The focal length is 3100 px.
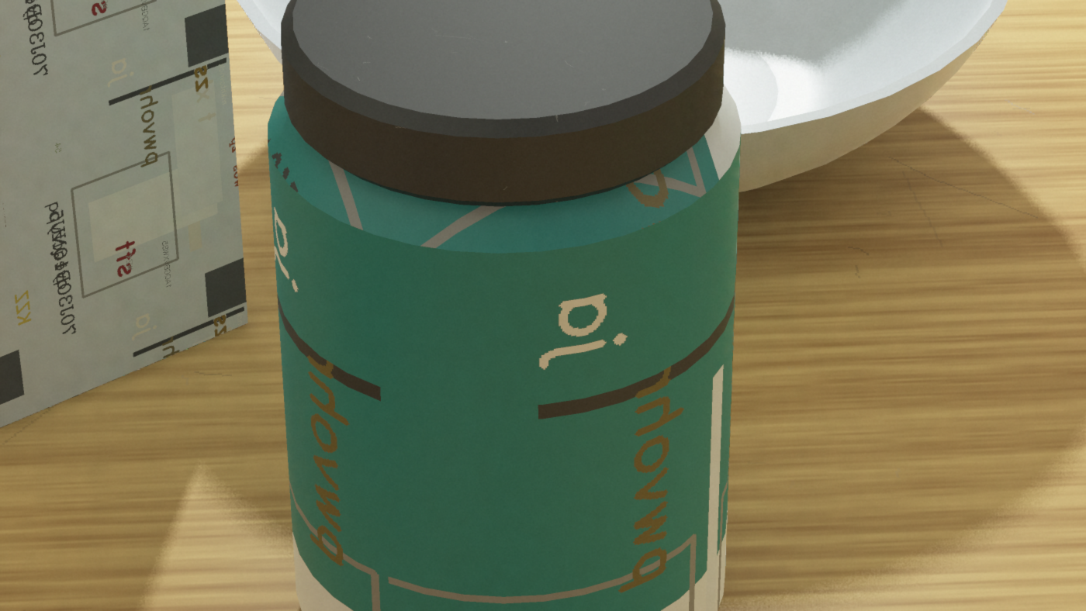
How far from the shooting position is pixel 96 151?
1.863 feet

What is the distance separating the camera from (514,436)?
476 millimetres

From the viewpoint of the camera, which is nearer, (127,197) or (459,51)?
(459,51)

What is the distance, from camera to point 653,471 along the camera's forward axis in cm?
49.0

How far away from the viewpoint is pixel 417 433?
0.479 m

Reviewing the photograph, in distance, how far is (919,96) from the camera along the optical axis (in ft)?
2.027

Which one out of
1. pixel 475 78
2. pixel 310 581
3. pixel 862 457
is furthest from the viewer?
pixel 862 457

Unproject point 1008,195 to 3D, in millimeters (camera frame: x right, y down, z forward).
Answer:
(98, -23, 651)

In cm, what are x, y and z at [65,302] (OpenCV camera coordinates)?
(-8.9, -0.1, 57.9)

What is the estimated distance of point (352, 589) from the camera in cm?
50.6

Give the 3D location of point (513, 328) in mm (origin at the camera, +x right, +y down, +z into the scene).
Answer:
(-4, 3, 465)

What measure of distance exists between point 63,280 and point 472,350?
0.135 m

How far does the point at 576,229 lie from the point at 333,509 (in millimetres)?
72

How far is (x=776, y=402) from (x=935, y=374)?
32 mm

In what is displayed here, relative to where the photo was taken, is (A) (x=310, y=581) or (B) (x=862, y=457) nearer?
(A) (x=310, y=581)

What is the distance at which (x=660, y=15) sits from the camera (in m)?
0.476

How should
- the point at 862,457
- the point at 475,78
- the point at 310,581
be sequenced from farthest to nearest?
1. the point at 862,457
2. the point at 310,581
3. the point at 475,78

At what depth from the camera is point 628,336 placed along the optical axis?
47.2cm

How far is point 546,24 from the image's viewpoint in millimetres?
474

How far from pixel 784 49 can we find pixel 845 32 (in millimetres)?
14

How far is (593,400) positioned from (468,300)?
2.8 cm

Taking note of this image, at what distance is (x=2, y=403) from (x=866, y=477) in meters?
0.162

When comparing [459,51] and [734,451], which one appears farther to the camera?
[734,451]
